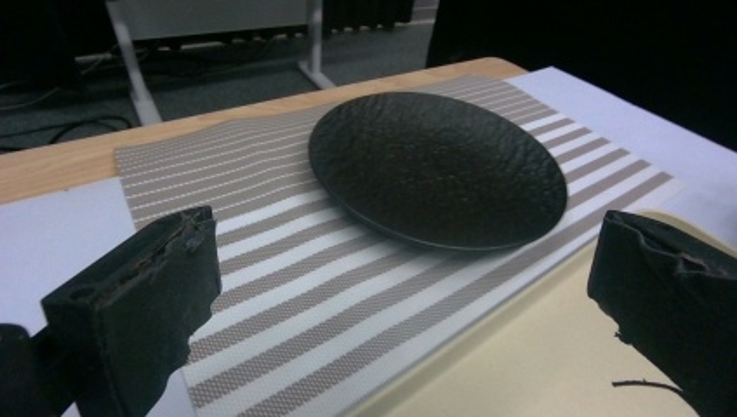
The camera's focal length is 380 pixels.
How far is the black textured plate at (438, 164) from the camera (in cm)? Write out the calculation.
True size ~ 20.1 cm
Edges: (312, 135), (563, 207)
Apparent size = sqrt((563 - 312)**2 + (207 - 135)**2) = 261 px
Distance = focal length * true size / apparent size = 380 * 20.1 / 261 = 29.3 cm
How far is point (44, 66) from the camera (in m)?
1.24
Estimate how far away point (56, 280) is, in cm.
21.1
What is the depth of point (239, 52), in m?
1.93
